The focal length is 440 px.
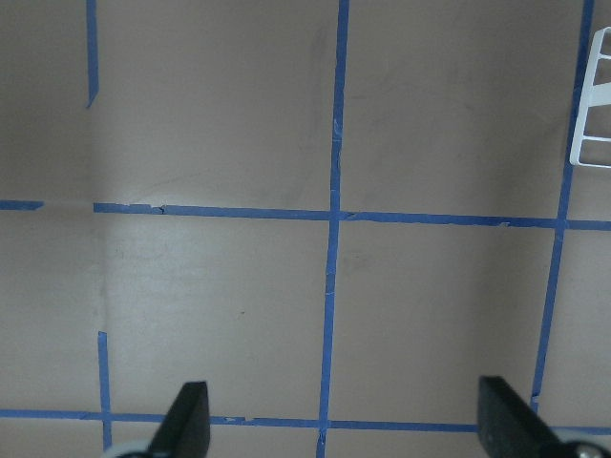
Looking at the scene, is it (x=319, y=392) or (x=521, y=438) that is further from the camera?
(x=319, y=392)

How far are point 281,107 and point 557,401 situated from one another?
444mm

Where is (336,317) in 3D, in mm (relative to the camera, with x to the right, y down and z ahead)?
(31, 96, 481)

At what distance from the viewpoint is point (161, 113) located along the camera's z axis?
44.2 centimetres

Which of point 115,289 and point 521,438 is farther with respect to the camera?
point 115,289

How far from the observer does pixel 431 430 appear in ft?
1.656

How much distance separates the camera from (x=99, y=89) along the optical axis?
0.438m

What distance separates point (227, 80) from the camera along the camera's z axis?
1.433 feet

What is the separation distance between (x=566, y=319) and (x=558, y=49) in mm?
281

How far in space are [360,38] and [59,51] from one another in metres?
0.293

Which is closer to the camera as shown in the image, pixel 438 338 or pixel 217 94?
pixel 217 94

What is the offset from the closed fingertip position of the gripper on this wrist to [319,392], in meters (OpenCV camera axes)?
(0.002, 0.125, 0.336)

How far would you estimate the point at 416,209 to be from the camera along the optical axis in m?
0.460

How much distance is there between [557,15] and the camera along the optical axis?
426 mm

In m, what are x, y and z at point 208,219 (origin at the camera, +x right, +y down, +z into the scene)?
(-0.103, -0.010, 0.462)

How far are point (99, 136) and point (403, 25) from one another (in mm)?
319

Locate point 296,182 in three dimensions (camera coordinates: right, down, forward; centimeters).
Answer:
(-1.1, -4.8, 45.5)

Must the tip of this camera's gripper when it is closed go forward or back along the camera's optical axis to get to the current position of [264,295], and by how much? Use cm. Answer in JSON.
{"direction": "forward", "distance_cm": 31.6}

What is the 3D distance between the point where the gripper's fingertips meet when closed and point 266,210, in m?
0.314

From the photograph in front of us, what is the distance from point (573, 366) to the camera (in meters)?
0.491

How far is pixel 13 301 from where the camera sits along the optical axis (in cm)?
47.7

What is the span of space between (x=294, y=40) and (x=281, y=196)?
15.2 centimetres

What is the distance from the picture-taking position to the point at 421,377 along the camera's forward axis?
0.493 metres

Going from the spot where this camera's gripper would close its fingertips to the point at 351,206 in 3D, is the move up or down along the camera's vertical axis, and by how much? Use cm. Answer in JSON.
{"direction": "up", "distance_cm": 8.1}

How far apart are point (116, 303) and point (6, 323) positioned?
12.6 cm
